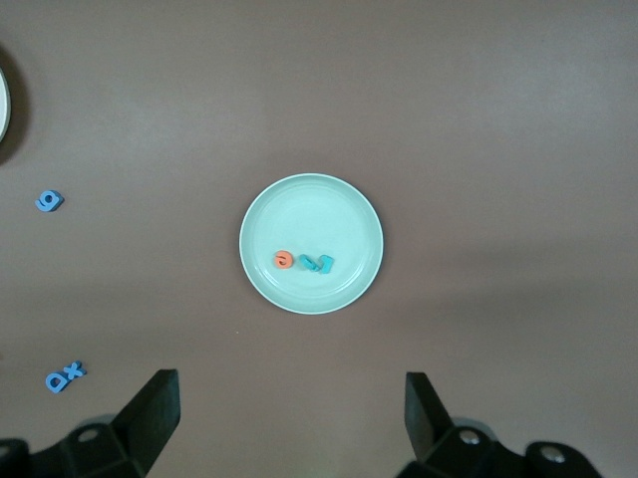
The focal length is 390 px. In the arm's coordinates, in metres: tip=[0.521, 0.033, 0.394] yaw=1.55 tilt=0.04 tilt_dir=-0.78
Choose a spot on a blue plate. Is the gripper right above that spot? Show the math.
Blue plate: at (315, 216)
Spot straight below the gripper: (319, 242)
Error right in the picture ≈ -0.005 m
Error up in the picture ≈ 0.037 m
Picture right, in the arm's axes = (cos(yaw), sin(yaw)) = (cos(1.55), sin(1.55)) = (0.021, 1.000)
Picture up, in the arm's axes = (-sin(yaw), cos(yaw)) = (-1.000, 0.021)
Move = error right × picture right + error up × picture up = -0.005 × (0.021, 1.000) + 0.037 × (-1.000, 0.021) = (-0.037, -0.004) m
New position = tip + move = (0.521, 0.033) + (-0.037, -0.004) = (0.484, 0.029) m
Distance to move = √((-0.037)² + (-0.004)²) = 0.037 m
Lined up (within 0.02 m)? 0.037 ≥ 0.02, so no
